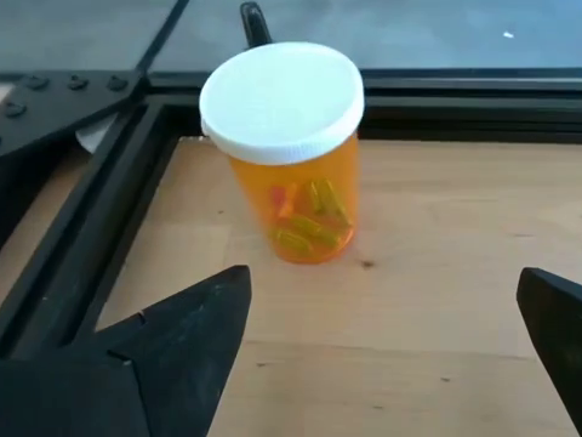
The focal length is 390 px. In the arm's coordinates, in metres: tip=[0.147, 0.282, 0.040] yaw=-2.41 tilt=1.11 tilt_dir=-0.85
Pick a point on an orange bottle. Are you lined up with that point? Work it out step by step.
Orange bottle: at (289, 153)
Spot straight below the gripper: (374, 345)
Offset right in the picture ≈ -0.026 m
Offset up in the picture ≈ 0.018 m
Picture right, in the arm's axes = (cos(yaw), sin(yaw)) = (cos(-2.41), sin(-2.41)) = (-0.744, -0.668)
Picture up, in the arm's axes = (-sin(yaw), cos(yaw)) = (0.668, -0.744)
Move = offset right * picture right + offset up * picture up = -0.026 * (-0.744, -0.668) + 0.018 * (0.668, -0.744) = (0.031, 0.004) m
New position = tip + move = (0.147, 0.282) + (0.031, 0.004) = (0.178, 0.286) m
Length of the move = sqrt(0.031^2 + 0.004^2) = 0.031 m
Lined up (within 0.02 m)? 0.031 >= 0.02, so no
